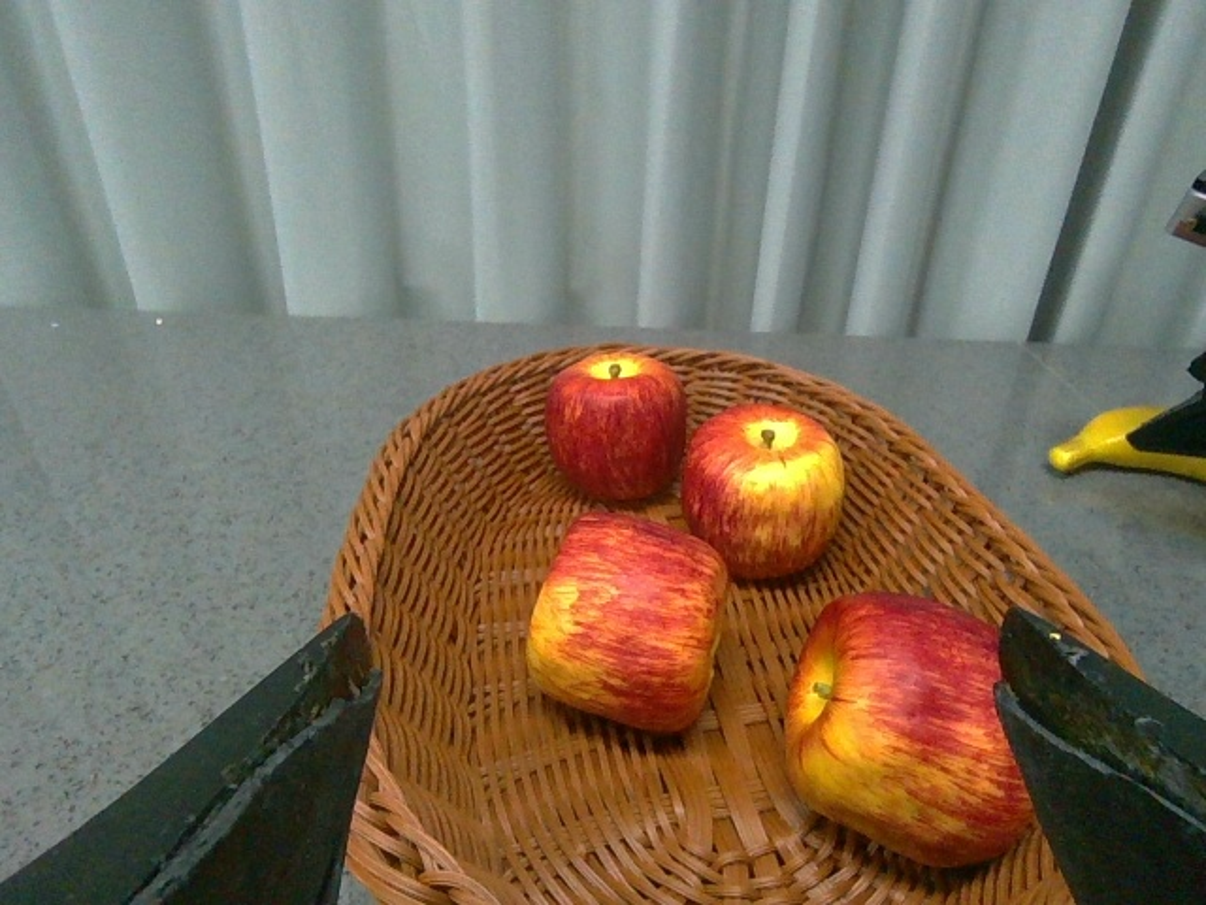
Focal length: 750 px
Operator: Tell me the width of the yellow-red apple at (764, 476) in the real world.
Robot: 0.066 m.
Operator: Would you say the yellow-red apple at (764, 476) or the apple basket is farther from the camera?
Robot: The yellow-red apple.
